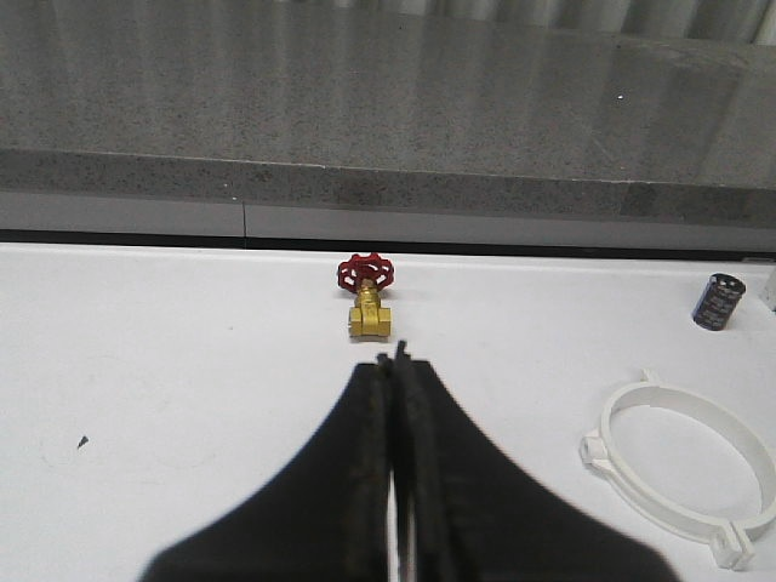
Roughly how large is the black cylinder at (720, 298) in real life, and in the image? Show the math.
Physical span ≈ 5.3 cm
Edges: (706, 327), (731, 276)
Apparent span = √((731 − 706)² + (327 − 276)²) = 57 px
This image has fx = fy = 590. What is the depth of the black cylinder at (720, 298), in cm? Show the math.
Distance from the camera = focal length × physical span ÷ apparent span = 590 × 5.3 ÷ 57 = 54.9 cm
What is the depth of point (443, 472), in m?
0.08
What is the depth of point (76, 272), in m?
0.54
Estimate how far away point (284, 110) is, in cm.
64.7
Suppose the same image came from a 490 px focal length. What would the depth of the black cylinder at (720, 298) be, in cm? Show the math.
Distance from the camera = focal length × physical span ÷ apparent span = 490 × 5.3 ÷ 57 = 45.6 cm
